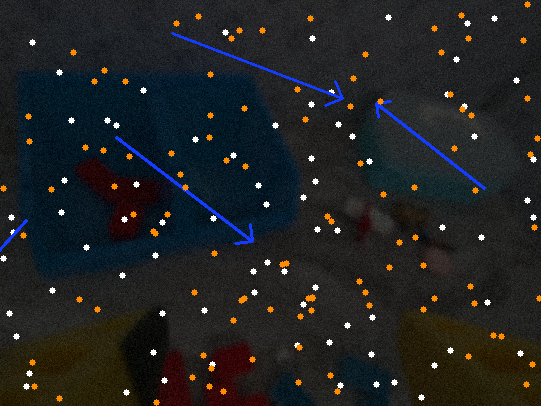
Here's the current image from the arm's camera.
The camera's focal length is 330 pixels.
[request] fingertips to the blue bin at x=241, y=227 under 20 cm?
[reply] Nope.
